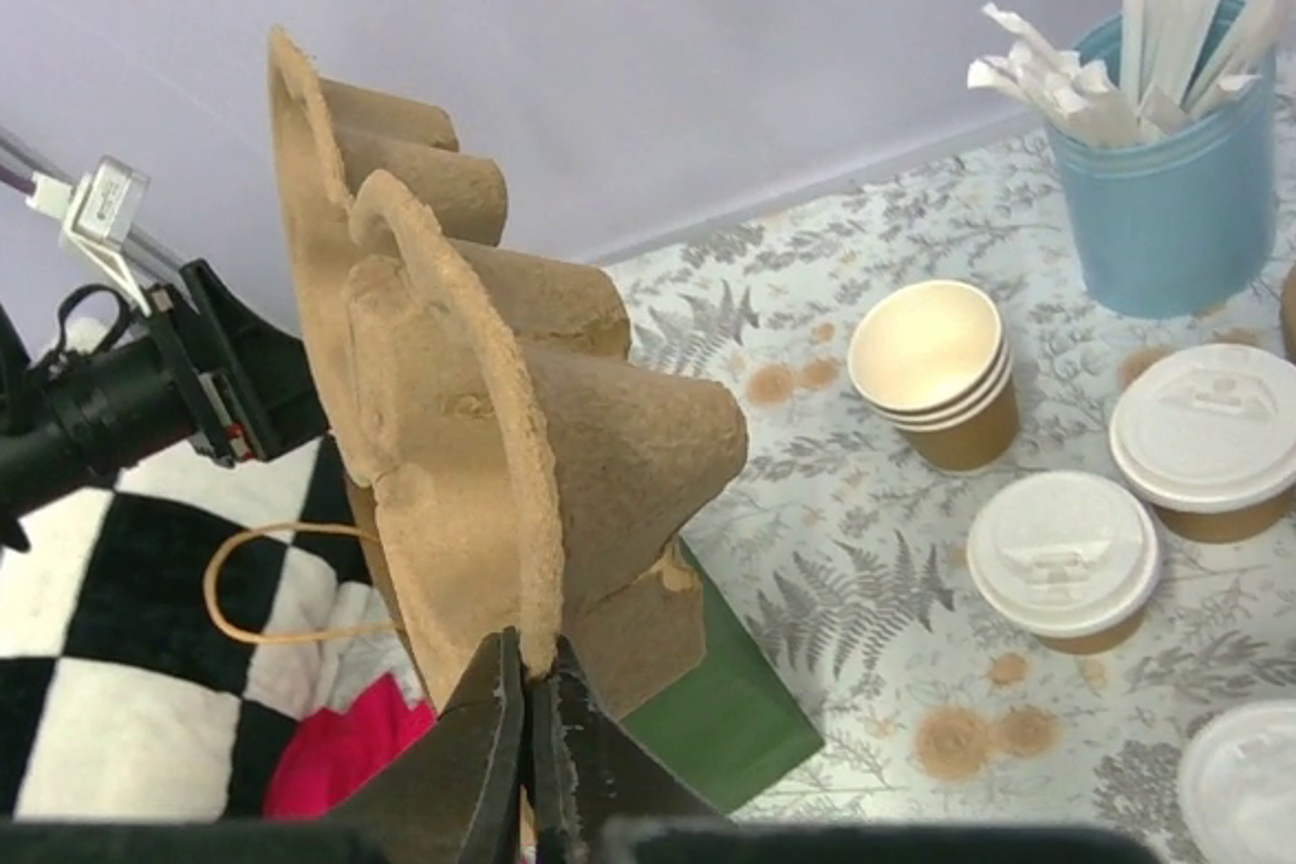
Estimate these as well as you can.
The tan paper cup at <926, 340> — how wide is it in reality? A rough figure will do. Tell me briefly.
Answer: For the tan paper cup at <926, 340>, the width is 9 centimeters.
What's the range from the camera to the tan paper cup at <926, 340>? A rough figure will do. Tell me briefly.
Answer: Along the camera's viewing axis, the tan paper cup at <926, 340> is 56 centimeters out.
